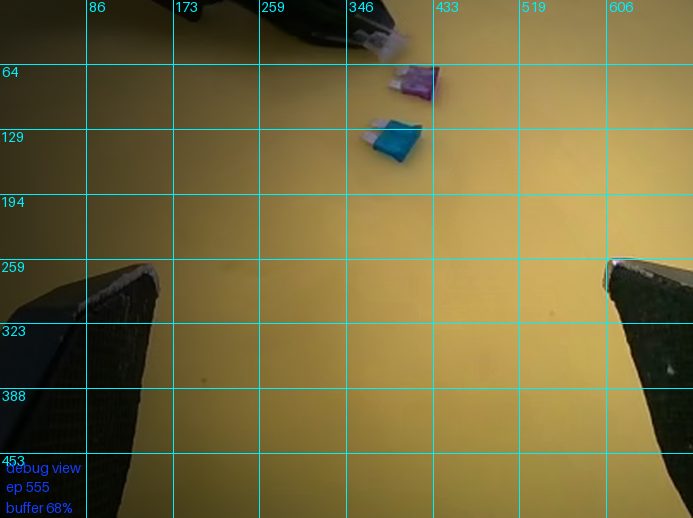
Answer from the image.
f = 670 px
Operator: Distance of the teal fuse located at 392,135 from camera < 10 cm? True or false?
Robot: False.
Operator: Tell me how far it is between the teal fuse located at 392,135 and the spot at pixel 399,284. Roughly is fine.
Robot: Around 6 cm.
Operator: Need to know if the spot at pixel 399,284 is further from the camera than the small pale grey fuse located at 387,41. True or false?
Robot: False.
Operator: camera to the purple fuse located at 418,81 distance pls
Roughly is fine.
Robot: Around 26 cm.
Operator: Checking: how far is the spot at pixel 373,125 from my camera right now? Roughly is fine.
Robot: Around 25 cm.
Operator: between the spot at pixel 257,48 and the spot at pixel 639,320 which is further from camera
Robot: The spot at pixel 257,48.
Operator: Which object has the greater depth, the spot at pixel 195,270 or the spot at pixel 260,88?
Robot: The spot at pixel 260,88.
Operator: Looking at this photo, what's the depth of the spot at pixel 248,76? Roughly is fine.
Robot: Around 26 cm.
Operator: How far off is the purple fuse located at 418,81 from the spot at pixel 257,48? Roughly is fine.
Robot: Around 7 cm.
